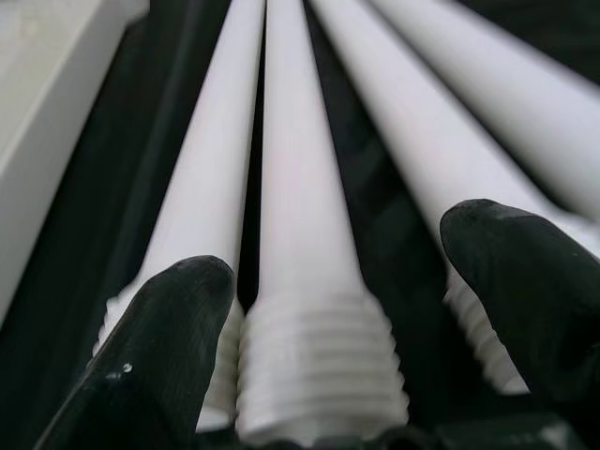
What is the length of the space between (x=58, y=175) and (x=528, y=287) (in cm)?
23.5

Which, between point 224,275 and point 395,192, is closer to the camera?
point 224,275

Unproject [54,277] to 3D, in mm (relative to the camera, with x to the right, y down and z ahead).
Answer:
(-110, 26, 169)

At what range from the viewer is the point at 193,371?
0.225ft

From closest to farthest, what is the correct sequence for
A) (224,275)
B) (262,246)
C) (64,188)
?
1. (224,275)
2. (262,246)
3. (64,188)

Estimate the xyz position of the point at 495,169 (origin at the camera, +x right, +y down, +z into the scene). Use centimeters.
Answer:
(7.2, -1.9, 14.0)

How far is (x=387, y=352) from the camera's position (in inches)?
4.32

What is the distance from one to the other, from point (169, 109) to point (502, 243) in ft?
0.80

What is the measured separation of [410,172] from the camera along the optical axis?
16.3 cm

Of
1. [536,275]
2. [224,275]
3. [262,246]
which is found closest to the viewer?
[536,275]

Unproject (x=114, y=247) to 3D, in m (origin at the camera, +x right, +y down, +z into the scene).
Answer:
(-0.087, 0.013, 0.178)

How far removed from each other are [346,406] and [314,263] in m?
0.05

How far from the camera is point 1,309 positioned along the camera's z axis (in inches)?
6.34

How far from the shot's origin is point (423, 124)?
0.543 feet

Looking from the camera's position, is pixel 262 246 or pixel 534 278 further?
pixel 262 246

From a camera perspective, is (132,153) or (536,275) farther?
(132,153)

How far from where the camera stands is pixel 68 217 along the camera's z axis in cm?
19.3

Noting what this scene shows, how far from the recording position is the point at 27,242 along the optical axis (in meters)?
0.18

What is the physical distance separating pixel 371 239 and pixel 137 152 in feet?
0.50

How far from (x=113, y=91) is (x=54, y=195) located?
11.8cm

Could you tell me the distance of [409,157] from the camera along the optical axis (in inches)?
6.52

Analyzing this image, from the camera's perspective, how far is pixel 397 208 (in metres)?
0.17

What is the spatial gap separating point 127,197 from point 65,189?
0.04m
